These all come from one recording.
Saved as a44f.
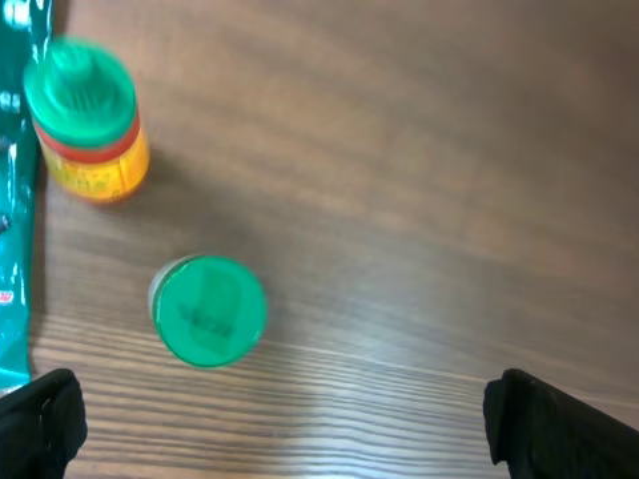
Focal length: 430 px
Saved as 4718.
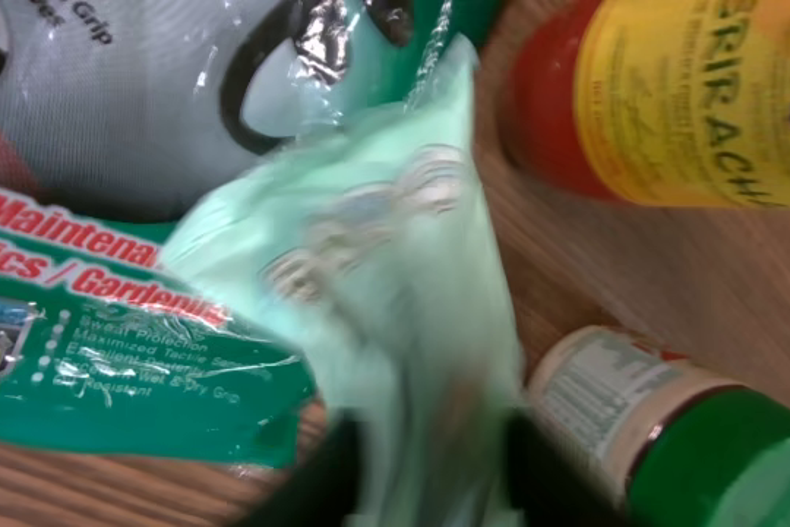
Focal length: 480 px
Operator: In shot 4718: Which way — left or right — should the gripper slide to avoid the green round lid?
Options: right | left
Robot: left
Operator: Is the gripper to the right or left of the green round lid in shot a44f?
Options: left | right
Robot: right
